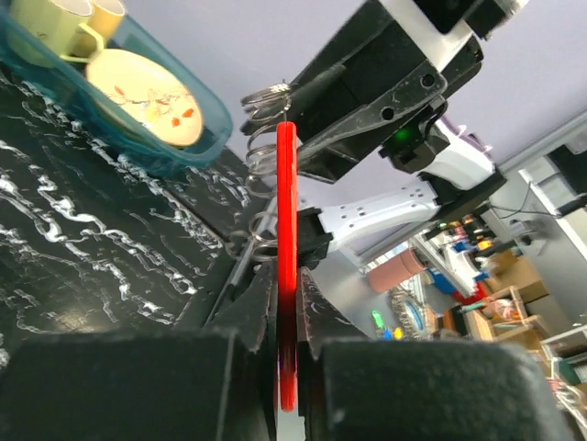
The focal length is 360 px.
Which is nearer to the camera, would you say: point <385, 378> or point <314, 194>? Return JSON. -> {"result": "point <385, 378>"}
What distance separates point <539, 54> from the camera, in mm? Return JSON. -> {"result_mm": 660}
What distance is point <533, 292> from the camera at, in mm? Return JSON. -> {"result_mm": 4116}
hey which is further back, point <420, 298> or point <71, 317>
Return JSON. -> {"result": "point <420, 298>"}
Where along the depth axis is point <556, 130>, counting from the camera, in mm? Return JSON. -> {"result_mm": 710}
